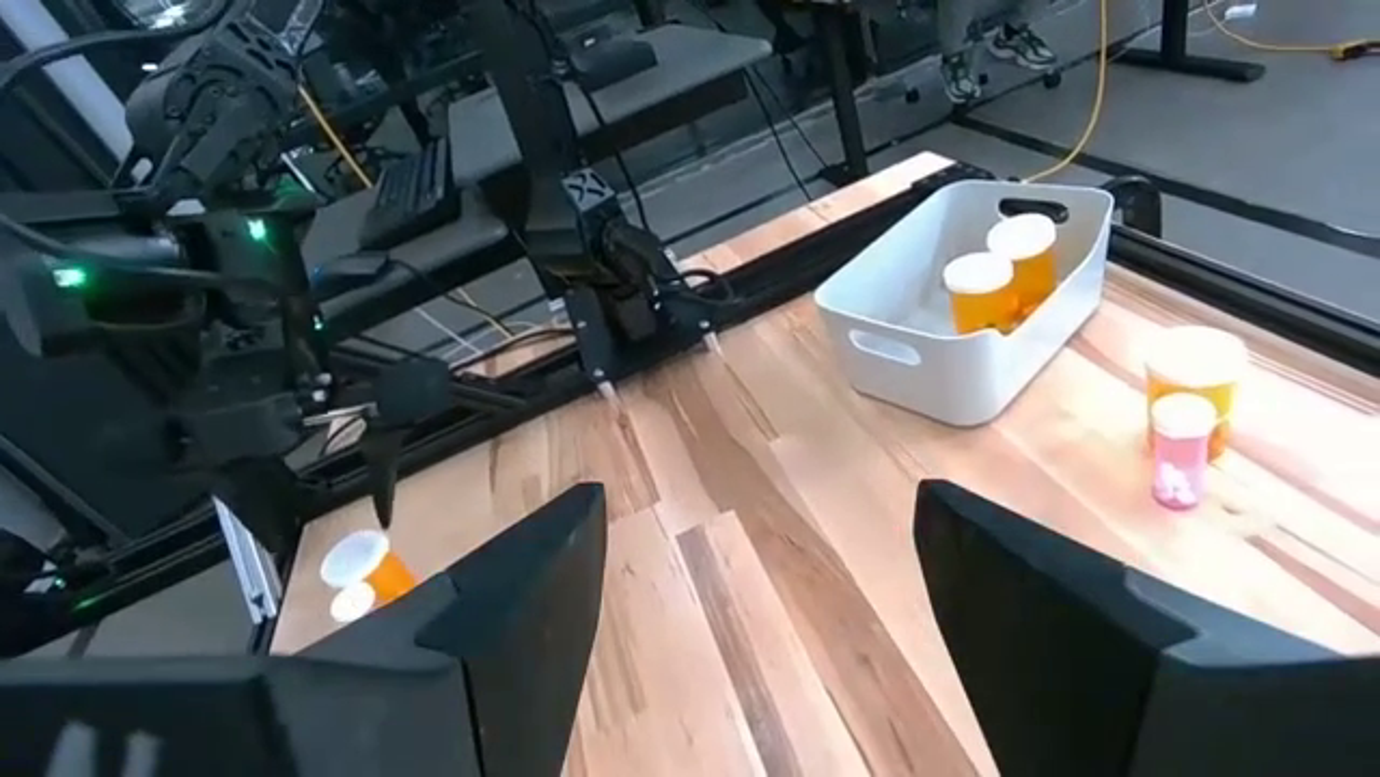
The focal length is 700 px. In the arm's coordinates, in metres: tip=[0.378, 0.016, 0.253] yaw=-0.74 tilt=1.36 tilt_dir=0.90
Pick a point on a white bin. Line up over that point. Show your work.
White bin: at (945, 374)
Where the gripper would land: below the image
Error right in the image ≈ 0.084 m
Error up in the image ≈ 0.297 m
Image right, in the arm's axes = (cos(yaw), sin(yaw)) = (cos(-0.74), sin(-0.74)) = (0.738, -0.674)
Image up, in the arm's axes = (-sin(yaw), cos(yaw)) = (0.674, 0.738)
Move = error right × image right + error up × image up = 0.084 × (0.738, -0.674) + 0.297 × (0.674, 0.738) = (0.262, 0.163) m
Goal = tip + move = (0.378, 0.016) + (0.262, 0.163) = (0.640, 0.179) m
Distance to move = √(0.262² + 0.163²) = 0.309 m
Lined up already (within 0.02 m)? 0.309 ≥ 0.02, so no
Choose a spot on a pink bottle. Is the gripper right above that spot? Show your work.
Pink bottle: at (1180, 411)
Where the gripper would land: below the image
Error right in the image ≈ 0.177 m
Error up in the image ≈ 0.206 m
Image right, in the arm's axes = (cos(yaw), sin(yaw)) = (cos(-0.74), sin(-0.74)) = (0.738, -0.674)
Image up, in the arm's axes = (-sin(yaw), cos(yaw)) = (0.674, 0.738)
Move = error right × image right + error up × image up = 0.177 × (0.738, -0.674) + 0.206 × (0.674, 0.738) = (0.269, 0.033) m
Goal = tip + move = (0.378, 0.016) + (0.269, 0.033) = (0.647, 0.049) m
Distance to move = √(0.269² + 0.033²) = 0.271 m
Lined up (within 0.02 m)? 0.271 ≥ 0.02, so no
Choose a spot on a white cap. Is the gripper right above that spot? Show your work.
White cap: at (980, 273)
Where the gripper would land: below the image
Error right in the image ≈ 0.133 m
Error up in the image ≈ 0.373 m
Image right, in the arm's axes = (cos(yaw), sin(yaw)) = (cos(-0.74), sin(-0.74)) = (0.738, -0.674)
Image up, in the arm's axes = (-sin(yaw), cos(yaw)) = (0.674, 0.738)
Move = error right × image right + error up × image up = 0.133 × (0.738, -0.674) + 0.373 × (0.674, 0.738) = (0.350, 0.186) m
Goal = tip + move = (0.378, 0.016) + (0.350, 0.186) = (0.728, 0.202) m
Distance to move = √(0.350² + 0.186²) = 0.396 m
Lined up (within 0.02 m)? 0.396 ≥ 0.02, so no
